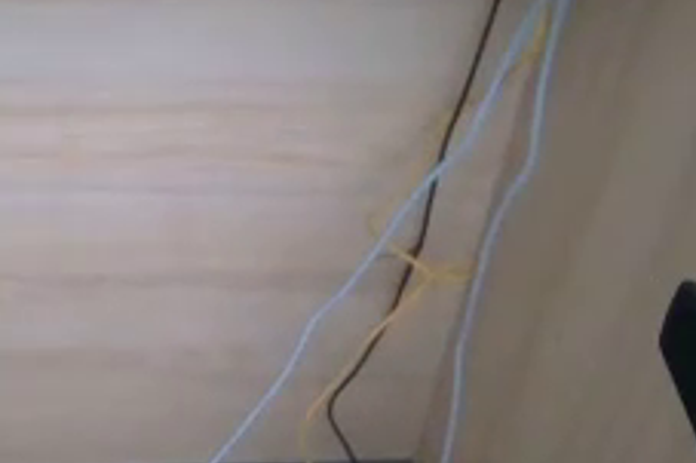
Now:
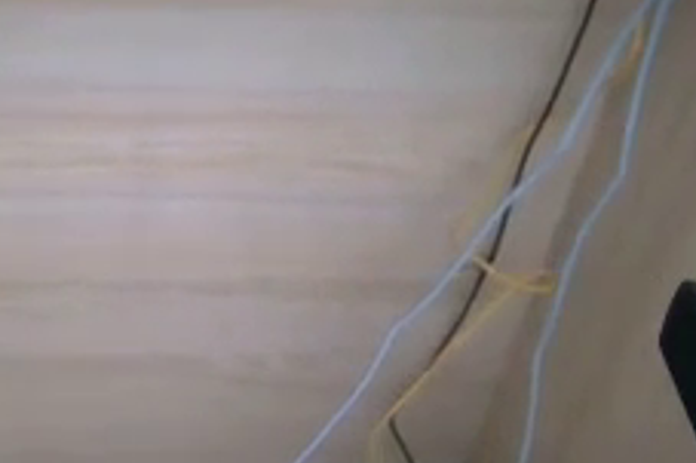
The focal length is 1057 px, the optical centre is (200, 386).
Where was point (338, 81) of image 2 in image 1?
[253, 71]
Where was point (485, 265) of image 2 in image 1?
[409, 256]
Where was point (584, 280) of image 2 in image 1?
[506, 269]
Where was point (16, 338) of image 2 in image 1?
out of view
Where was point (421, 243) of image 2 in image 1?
[348, 234]
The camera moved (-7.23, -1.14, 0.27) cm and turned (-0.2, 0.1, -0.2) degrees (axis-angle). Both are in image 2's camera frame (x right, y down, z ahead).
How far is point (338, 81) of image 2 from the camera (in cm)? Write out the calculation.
Same point in image 1: (253, 71)
Lens distortion: small
Without the rotation = (253, 71) rotated by (0.2, -0.1, 0.2) degrees = (252, 67)
Parallax in x = 252 − 338 = -86 px
Pixels from centre = 252 − 200 = 52 px
Depth = (focal length × move right − pixels from centre × move ahead) / parallax = (1057 × (-7.23) − 52 × 0.27) / (-86) = (-7642.11 − 14.04) / (-86) = -7656.15 / (-86) = 89.0 cm
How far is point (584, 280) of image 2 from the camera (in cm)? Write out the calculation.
Same point in image 1: (506, 269)
Lens distortion: small
Without the rotation = (506, 269) rotated by (0.2, -0.1, 0.2) degrees = (505, 266)
Parallax in x = 505 − 584 = -79 px
Pixels from centre = 505 − 200 = 305 px
Depth = (focal length × move right − pixels from centre × move ahead) / parallax = (1057 × (-7.23) − 305 × 0.27) / (-79) = (-7642.11 − 82.35) / (-79) = -7724.46 / (-79) = 97.8 cm
